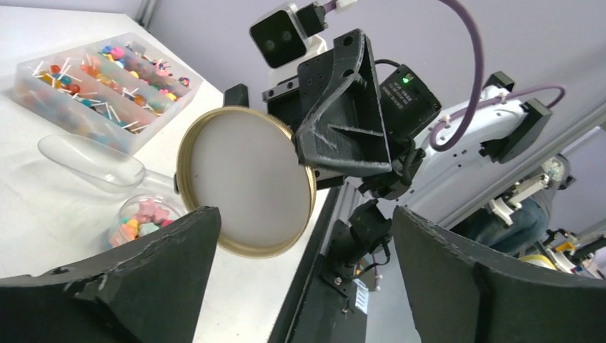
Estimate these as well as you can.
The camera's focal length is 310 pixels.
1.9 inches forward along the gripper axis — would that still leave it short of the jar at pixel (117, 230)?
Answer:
Yes
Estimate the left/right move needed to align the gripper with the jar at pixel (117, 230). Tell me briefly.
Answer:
Estimate: 9 inches left.
